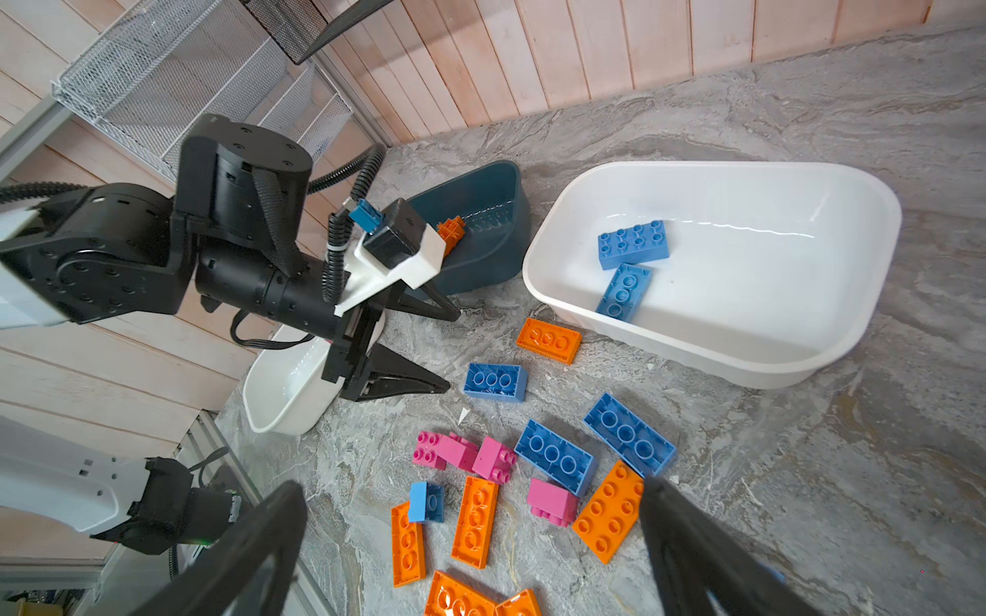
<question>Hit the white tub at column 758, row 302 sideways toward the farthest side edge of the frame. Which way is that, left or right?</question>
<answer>left</answer>
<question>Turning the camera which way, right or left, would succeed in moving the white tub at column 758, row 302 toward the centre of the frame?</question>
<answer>right</answer>
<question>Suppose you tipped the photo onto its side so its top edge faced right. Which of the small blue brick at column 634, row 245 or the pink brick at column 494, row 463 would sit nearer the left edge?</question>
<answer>the pink brick</answer>
